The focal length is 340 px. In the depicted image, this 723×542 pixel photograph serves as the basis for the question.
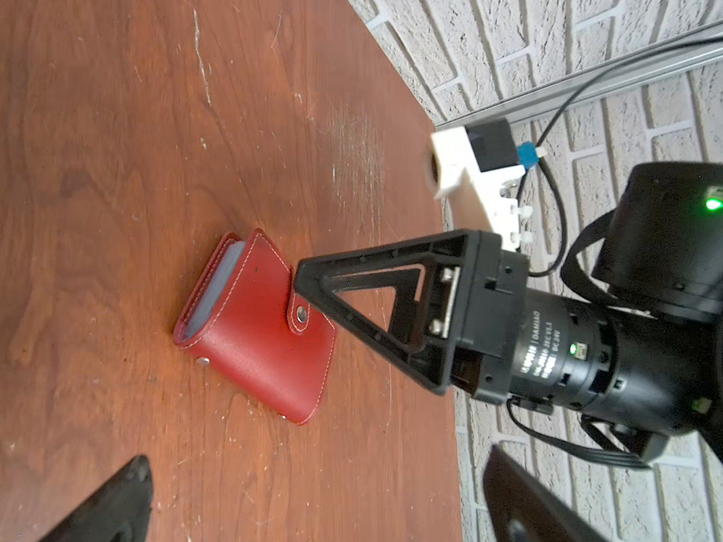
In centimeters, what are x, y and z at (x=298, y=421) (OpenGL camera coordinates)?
(-4.2, -9.2, -21.6)

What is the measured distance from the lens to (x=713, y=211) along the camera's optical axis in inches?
6.26

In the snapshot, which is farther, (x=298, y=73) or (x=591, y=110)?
(x=591, y=110)

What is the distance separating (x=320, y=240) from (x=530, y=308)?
0.167 meters

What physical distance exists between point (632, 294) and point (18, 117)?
10.90 inches

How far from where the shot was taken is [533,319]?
6.92 inches

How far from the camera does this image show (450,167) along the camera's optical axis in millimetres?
205

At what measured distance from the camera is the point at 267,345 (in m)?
0.185

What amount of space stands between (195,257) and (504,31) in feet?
1.644

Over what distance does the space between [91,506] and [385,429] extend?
323 mm

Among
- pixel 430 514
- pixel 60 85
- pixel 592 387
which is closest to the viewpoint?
pixel 60 85

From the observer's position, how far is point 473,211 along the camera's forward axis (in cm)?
20.5

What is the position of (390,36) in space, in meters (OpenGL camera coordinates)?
(0.034, 0.289, -0.458)

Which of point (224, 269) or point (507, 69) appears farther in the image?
point (507, 69)

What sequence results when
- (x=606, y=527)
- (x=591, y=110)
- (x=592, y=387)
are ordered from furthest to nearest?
(x=591, y=110), (x=606, y=527), (x=592, y=387)

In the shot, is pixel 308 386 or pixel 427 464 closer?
pixel 308 386

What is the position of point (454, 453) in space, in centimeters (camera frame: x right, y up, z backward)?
(14.4, -27.3, -55.6)

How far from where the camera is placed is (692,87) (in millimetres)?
533

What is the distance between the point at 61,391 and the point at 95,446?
0.087 feet

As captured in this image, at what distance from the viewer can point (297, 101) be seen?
0.912 feet

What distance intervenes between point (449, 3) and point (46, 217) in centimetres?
47.2

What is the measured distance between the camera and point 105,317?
0.444ft

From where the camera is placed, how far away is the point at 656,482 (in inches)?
19.77
